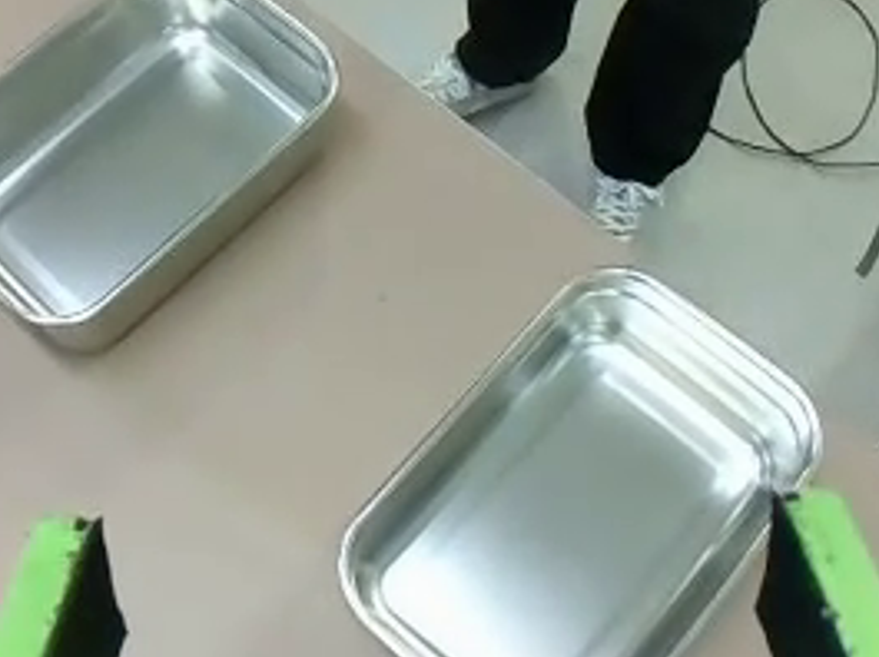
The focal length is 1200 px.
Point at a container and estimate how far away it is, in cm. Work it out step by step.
Position in the image: (562, 535)
Opposite edges: (460, 405), (708, 615)
Apparent size = √((708 - 460)² + (615 - 405)²) = 325 px
Physical size ≈ 12.7 cm
Depth = focal length · physical size / apparent size = 1200 · 12.7 / 325 = 46.9 cm
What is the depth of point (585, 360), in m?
0.499
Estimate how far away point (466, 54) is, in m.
1.555
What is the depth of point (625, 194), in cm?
148.8
